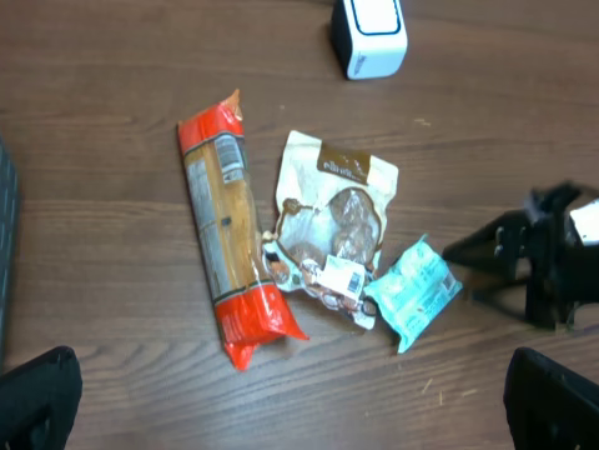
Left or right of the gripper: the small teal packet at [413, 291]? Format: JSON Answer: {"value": "right"}
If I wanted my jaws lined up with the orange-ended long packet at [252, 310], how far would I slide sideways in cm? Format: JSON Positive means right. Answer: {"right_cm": -3.2}
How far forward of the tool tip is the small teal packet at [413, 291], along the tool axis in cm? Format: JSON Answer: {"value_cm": 30.7}
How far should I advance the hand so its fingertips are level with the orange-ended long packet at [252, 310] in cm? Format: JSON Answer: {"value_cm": 24.3}
